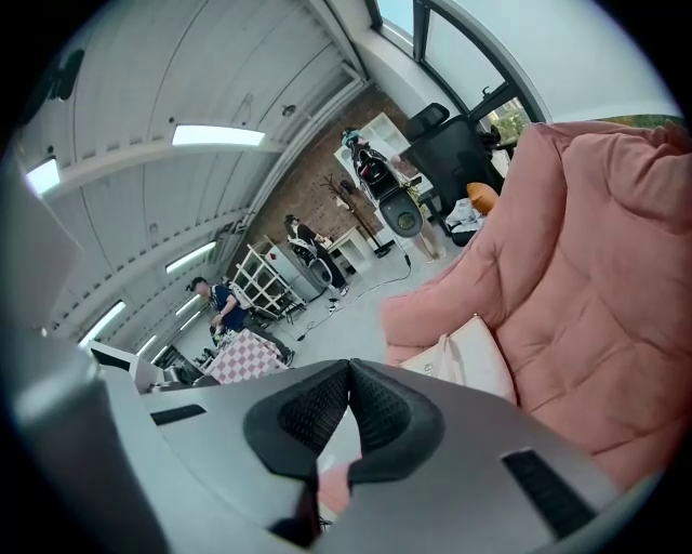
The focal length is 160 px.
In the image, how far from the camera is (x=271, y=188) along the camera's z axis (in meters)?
3.287

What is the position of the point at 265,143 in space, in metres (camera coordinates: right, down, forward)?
(-1.543, -2.474, 2.277)

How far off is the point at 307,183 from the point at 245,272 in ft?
9.684

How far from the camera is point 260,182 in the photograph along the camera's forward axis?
336.0 centimetres

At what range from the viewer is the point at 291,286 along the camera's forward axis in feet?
13.493

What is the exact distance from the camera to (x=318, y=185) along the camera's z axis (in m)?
3.211

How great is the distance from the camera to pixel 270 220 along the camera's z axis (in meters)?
3.945

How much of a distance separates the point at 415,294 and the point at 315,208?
3.579 meters

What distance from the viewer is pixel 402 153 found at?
2363 millimetres

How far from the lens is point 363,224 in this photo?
3211 millimetres

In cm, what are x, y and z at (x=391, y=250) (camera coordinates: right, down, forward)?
(83.3, -58.5, 321.4)

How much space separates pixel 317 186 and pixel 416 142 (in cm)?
272.0

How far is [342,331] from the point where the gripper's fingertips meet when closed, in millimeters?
2063

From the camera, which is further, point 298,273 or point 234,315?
point 298,273

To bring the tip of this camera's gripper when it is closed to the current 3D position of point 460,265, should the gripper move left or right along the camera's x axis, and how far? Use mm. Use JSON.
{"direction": "right", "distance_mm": 317}

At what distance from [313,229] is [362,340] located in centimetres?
303.0

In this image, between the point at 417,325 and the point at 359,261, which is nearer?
the point at 417,325

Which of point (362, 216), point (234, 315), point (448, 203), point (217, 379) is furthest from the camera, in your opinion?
point (362, 216)

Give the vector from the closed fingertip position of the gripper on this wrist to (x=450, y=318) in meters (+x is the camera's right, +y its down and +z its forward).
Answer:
(0.287, 0.056, 0.307)

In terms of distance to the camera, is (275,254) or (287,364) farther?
(275,254)

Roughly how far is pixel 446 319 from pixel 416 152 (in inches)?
49.58

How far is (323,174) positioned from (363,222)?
4.320 ft

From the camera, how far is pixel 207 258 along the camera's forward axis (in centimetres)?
392.5

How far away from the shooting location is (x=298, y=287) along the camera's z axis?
407.5 centimetres

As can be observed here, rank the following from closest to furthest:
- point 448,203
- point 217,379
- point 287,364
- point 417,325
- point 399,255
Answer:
point 417,325 < point 448,203 < point 217,379 < point 287,364 < point 399,255

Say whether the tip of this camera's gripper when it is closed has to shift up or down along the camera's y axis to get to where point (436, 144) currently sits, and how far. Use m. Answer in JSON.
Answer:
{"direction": "up", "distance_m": 1.060}

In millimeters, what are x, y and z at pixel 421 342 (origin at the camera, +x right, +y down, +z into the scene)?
(230, 205, 493)
